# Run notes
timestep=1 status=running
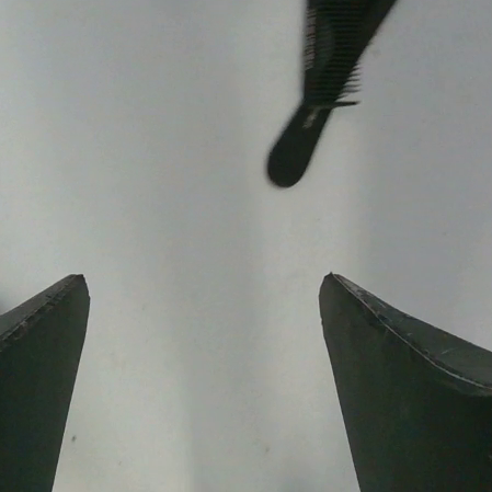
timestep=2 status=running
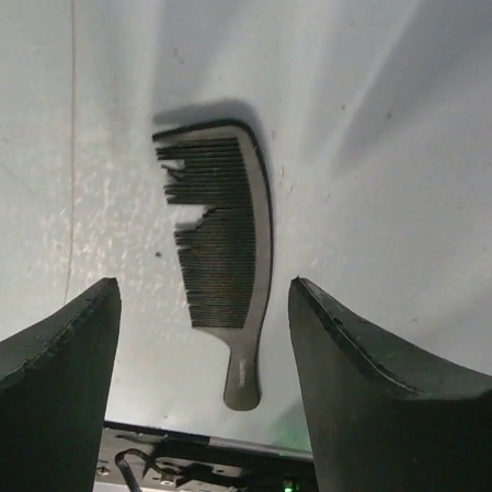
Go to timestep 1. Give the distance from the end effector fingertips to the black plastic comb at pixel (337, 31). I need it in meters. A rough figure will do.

0.17

